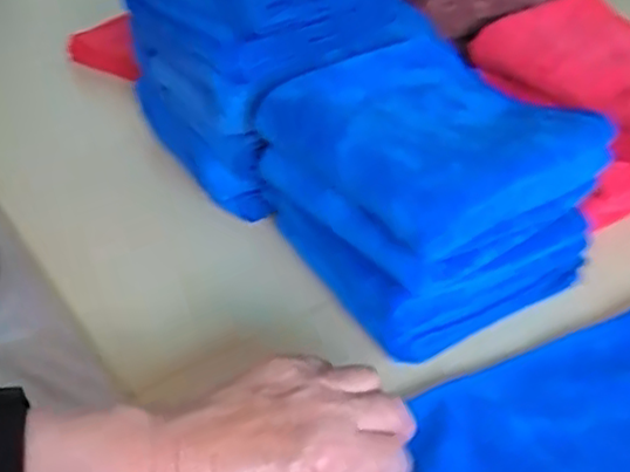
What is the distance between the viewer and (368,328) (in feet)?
1.61

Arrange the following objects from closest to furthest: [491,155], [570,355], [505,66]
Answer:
[491,155] → [570,355] → [505,66]

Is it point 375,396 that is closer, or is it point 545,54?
point 375,396

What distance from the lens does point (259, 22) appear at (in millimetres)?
508

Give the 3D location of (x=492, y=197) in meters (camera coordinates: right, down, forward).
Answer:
(0.096, -0.021, 0.415)

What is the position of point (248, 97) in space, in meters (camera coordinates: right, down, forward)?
(-0.046, -0.097, 0.533)

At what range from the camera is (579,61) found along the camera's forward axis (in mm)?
578

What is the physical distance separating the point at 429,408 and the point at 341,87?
21.0cm

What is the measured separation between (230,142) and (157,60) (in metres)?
0.14

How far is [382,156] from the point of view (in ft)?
1.39

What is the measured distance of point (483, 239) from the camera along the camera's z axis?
1.466ft

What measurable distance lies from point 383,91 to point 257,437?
25.4cm

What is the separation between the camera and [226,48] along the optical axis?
523mm

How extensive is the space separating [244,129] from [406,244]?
18.6cm

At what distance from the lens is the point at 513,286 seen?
0.51 meters

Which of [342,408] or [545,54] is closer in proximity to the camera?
[342,408]

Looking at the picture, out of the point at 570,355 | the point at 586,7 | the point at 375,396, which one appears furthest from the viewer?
the point at 586,7

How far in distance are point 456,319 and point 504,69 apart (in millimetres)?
223

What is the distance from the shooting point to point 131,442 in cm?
35.3

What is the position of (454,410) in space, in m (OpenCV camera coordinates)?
(0.082, 0.102, 0.450)

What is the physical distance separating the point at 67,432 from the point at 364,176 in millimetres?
203

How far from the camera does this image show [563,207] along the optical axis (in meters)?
0.49

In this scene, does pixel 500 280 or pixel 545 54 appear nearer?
pixel 500 280
